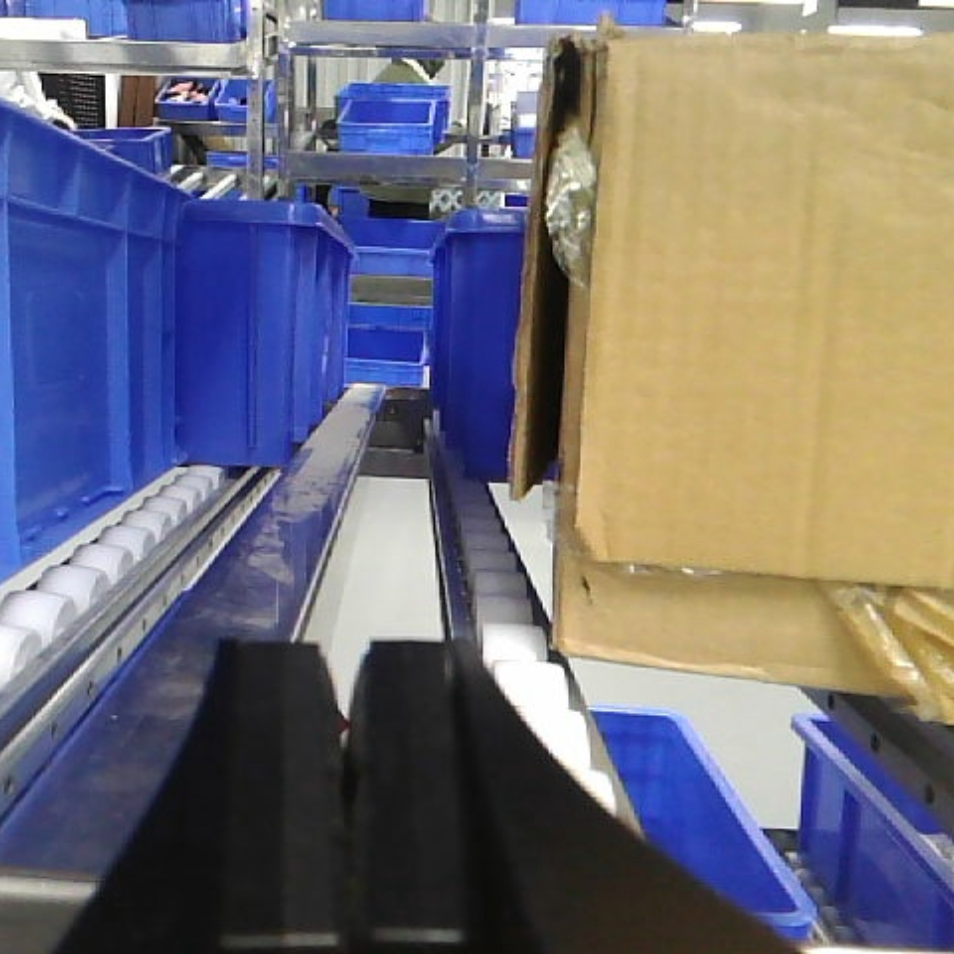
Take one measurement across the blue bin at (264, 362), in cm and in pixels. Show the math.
Actual span ~ 16.7 cm
Edge pixels: (264, 203), (264, 464)
Span in the image = 464 - 203 = 261 px
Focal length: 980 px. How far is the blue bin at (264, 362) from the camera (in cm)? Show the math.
Depth = focal length * actual span / span in the image = 980 * 16.7 / 261 = 62.7 cm
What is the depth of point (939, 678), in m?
0.29
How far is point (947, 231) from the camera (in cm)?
28.1
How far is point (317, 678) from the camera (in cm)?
9.8
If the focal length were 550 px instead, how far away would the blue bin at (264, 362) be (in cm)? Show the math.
Depth = focal length * actual span / span in the image = 550 * 16.7 / 261 = 35.2 cm
